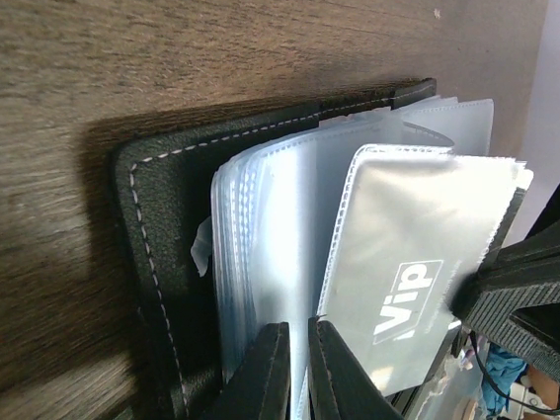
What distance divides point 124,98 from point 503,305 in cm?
11.3

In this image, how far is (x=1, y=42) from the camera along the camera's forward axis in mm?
48

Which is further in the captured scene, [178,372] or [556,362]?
[556,362]

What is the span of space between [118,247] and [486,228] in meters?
0.098

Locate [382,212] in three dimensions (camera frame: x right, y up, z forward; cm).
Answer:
(2.6, -0.1, 9.7)

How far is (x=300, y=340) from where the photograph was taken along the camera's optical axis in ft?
0.340

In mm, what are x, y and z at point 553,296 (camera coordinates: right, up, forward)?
(80, -25, 109)

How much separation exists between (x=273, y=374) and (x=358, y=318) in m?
0.051

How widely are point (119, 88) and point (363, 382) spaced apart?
6.1 centimetres

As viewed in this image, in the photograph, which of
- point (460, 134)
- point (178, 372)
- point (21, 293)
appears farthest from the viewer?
point (460, 134)

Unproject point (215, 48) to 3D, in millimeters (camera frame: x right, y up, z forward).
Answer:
(-12, 31, 75)

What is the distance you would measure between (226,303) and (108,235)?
2.7cm

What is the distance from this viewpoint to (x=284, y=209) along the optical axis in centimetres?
8.6

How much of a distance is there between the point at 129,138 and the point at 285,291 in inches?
1.96

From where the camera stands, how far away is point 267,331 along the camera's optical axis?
0.277 feet

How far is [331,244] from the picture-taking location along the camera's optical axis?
98 mm

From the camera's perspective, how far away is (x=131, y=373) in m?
0.075

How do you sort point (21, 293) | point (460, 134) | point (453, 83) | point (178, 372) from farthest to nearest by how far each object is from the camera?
point (453, 83)
point (460, 134)
point (178, 372)
point (21, 293)

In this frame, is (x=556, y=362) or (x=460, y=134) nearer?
(x=556, y=362)

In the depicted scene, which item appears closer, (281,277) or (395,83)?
(281,277)

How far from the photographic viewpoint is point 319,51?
103 mm

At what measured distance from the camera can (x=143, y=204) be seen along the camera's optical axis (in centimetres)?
6.3

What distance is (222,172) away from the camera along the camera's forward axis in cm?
7.1
